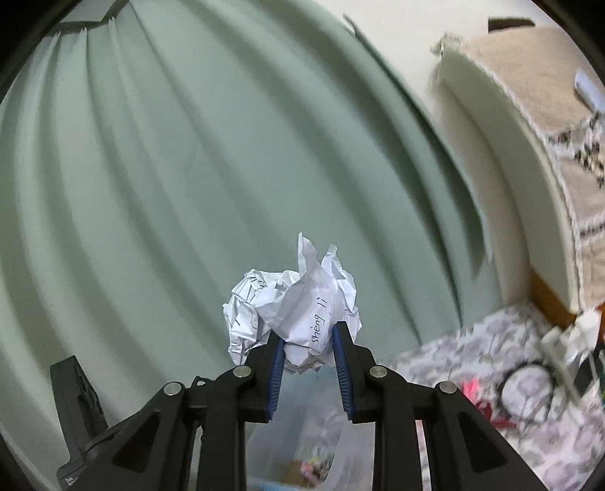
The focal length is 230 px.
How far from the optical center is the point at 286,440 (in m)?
0.405

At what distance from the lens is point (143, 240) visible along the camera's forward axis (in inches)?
17.67

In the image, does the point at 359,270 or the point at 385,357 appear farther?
the point at 385,357

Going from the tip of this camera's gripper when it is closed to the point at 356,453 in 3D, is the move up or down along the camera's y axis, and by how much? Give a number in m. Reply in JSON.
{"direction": "down", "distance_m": 0.344}

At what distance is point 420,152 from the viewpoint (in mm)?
320

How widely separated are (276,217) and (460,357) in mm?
506

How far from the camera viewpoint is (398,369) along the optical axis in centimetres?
50.8

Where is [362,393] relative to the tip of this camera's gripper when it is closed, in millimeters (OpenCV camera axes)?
(18, 7, -60)

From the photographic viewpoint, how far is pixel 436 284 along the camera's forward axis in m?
0.422

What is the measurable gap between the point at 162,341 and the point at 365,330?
0.464m

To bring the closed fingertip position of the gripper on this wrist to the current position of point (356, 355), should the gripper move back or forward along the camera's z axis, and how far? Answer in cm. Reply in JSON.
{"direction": "back", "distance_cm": 4.0}

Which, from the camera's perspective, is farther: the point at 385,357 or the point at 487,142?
the point at 385,357

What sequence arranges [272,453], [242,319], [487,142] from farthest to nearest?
[272,453], [487,142], [242,319]

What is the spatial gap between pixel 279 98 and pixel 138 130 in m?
0.394

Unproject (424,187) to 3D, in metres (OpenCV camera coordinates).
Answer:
(0.209, -0.138, 0.357)

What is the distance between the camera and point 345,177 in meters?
0.392

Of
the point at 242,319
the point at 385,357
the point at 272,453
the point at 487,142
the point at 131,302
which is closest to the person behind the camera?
the point at 242,319

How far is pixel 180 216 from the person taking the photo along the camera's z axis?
48.1 cm

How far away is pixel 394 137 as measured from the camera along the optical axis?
0.340 m

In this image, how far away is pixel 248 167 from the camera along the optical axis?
0.431 m

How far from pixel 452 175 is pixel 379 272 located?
10.19 inches

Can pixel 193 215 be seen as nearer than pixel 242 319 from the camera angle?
No

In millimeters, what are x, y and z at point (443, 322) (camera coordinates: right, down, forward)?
(320, 133, 465)

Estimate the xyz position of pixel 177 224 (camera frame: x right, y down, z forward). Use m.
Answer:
(-0.305, -0.097, 0.484)

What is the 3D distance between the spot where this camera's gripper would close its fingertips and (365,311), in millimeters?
406

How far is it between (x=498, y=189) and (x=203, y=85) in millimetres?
664
